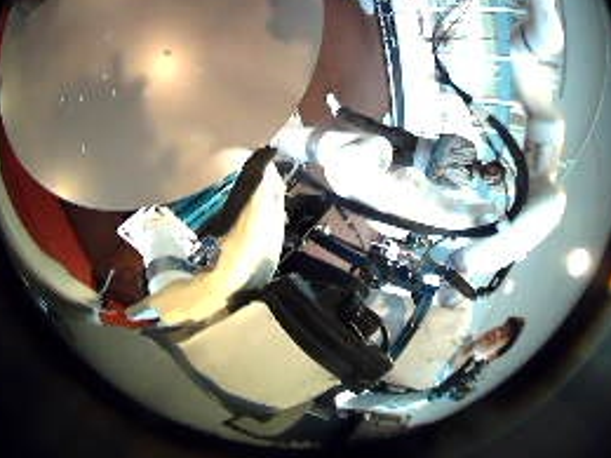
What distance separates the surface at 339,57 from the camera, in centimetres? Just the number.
116.8
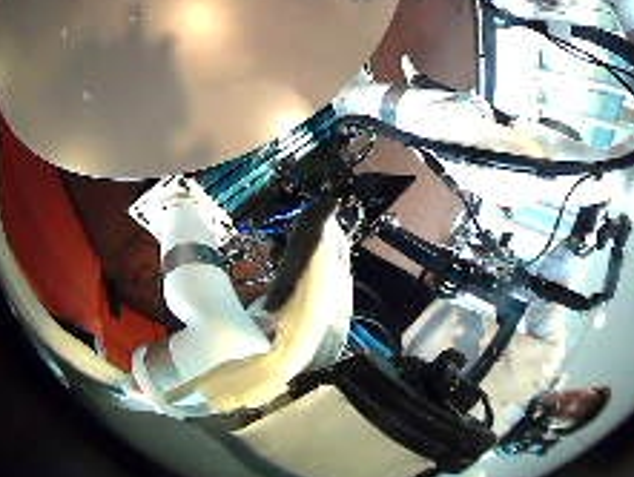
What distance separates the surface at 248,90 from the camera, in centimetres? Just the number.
25.6
